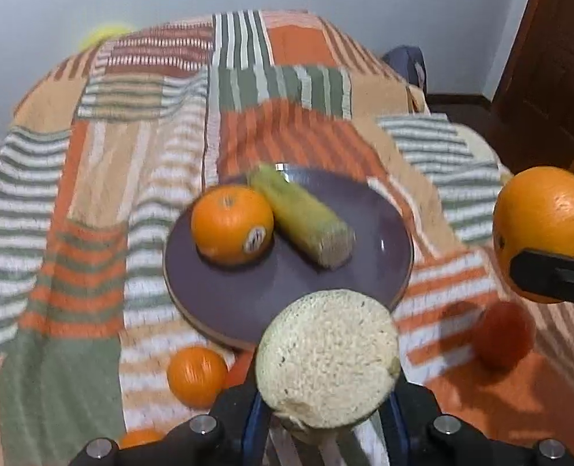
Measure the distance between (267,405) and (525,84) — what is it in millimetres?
2301

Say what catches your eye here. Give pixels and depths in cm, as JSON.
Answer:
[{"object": "striped cloth", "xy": [55, 264], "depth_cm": 24.9}, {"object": "red tomato", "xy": [503, 336], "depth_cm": 19.7}, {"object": "purple plate", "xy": [383, 264], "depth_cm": 26.3}]

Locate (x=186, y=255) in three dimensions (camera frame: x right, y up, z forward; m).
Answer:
(-0.078, -0.016, 0.269)

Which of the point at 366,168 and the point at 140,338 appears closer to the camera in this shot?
the point at 140,338

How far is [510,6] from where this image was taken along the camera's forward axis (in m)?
1.478

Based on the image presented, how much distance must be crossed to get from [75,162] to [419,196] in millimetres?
386

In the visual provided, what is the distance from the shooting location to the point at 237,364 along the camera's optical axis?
0.605 ft

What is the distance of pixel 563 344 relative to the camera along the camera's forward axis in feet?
0.736

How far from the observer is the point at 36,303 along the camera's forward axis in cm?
21.9

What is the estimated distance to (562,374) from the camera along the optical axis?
199mm

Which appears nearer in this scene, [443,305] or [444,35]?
[443,305]

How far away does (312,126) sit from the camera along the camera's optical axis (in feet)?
1.451

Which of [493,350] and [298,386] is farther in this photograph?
[493,350]

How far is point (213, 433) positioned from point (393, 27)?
5.895 ft

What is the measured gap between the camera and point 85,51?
48.0 cm

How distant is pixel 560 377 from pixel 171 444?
0.278m

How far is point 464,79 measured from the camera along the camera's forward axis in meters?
1.836

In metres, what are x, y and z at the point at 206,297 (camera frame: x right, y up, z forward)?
(-0.057, -0.044, 0.242)
